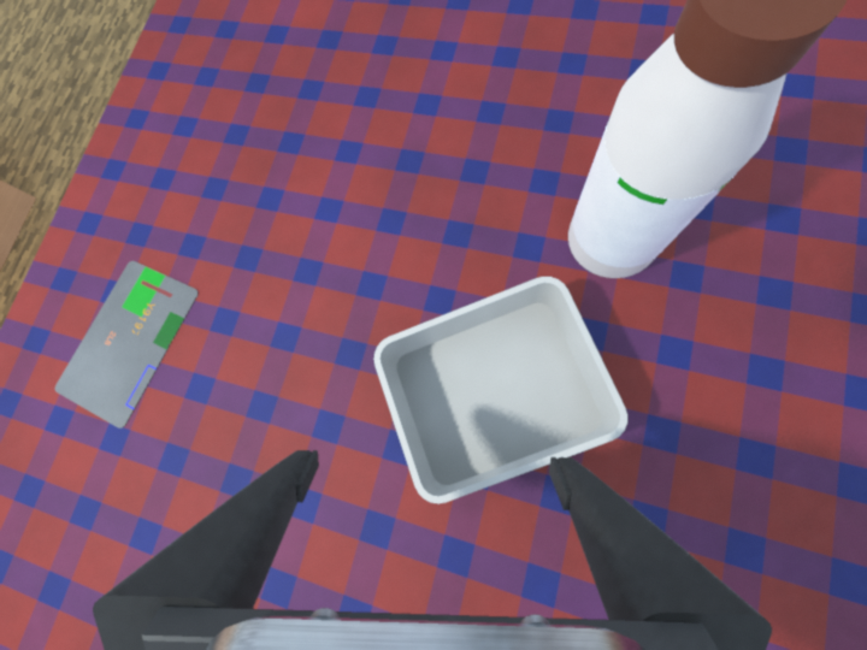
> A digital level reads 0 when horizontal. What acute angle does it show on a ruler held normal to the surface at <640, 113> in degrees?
20°
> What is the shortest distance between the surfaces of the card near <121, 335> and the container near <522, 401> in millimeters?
124 mm
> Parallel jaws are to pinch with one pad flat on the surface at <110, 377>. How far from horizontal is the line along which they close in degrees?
90°
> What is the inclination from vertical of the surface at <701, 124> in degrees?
20°
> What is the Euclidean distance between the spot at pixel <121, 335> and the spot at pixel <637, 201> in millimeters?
275 mm
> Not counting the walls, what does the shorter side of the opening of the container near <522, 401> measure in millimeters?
67 mm
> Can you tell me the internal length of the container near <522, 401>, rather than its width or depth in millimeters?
84 mm
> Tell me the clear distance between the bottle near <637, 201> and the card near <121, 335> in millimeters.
210 mm
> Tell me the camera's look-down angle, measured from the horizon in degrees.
74°
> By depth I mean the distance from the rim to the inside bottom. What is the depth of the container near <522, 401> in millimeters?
32 mm
